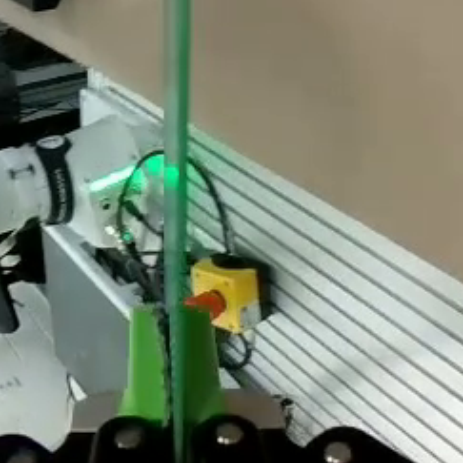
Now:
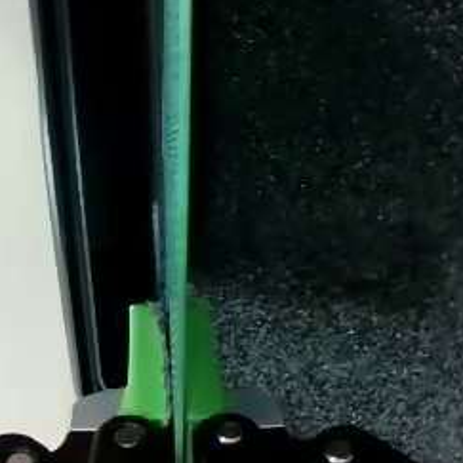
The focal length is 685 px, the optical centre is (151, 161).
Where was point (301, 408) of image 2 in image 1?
out of view
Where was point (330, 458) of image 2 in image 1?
on the gripper
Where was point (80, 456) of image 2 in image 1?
on the gripper
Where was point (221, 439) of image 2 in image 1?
on the gripper
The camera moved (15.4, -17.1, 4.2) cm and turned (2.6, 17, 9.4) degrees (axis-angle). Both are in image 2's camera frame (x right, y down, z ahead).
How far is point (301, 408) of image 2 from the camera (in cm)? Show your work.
Match in image 1: out of view, so can't triangulate
Depth ≈ 17.5 cm
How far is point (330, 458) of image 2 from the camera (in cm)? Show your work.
Match in image 1: it moves with the camera, so can't triangulate
Depth ≈ 9.6 cm
